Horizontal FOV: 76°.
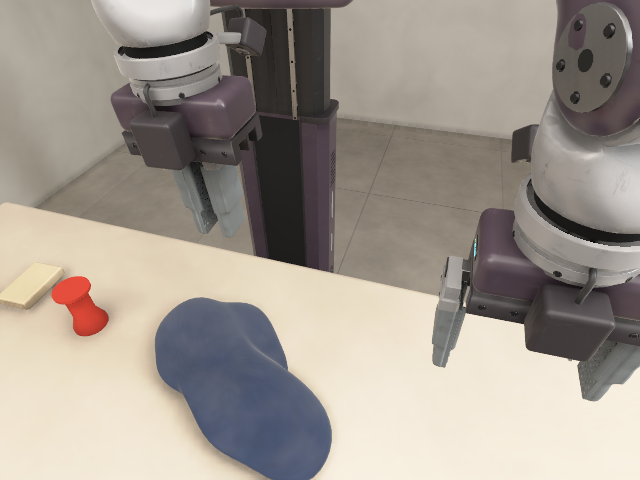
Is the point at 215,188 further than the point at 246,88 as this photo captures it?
Yes

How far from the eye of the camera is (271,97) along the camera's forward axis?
895 millimetres

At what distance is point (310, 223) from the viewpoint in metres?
1.09

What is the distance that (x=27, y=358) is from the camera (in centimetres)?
61.2

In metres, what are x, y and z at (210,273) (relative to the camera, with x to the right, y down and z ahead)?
(-0.199, 0.061, 0.742)

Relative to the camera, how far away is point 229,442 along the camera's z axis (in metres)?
0.50

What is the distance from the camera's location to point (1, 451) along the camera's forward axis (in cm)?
51.2

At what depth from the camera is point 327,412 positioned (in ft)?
1.79

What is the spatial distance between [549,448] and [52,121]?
2563mm

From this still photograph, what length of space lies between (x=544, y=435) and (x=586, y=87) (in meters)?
0.51

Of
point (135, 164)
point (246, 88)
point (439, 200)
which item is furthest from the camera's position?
point (135, 164)

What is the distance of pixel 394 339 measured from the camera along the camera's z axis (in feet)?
2.07

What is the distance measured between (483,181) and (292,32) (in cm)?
183.0

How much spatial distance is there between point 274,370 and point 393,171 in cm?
200.5

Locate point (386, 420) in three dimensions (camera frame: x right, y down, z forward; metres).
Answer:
(0.087, 0.237, 0.536)

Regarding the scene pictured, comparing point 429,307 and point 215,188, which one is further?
point 429,307

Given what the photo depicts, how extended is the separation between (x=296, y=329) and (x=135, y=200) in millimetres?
1884

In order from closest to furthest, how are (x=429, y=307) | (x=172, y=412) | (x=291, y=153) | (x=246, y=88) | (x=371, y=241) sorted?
(x=246, y=88) < (x=172, y=412) < (x=429, y=307) < (x=291, y=153) < (x=371, y=241)

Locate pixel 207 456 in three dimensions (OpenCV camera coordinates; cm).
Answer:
(-13.9, 26.7, 50.5)

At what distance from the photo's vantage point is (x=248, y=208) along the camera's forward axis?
113.8 cm

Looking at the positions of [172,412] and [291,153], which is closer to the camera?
[172,412]

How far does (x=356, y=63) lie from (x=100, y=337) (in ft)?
8.24

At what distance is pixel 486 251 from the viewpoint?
222 millimetres
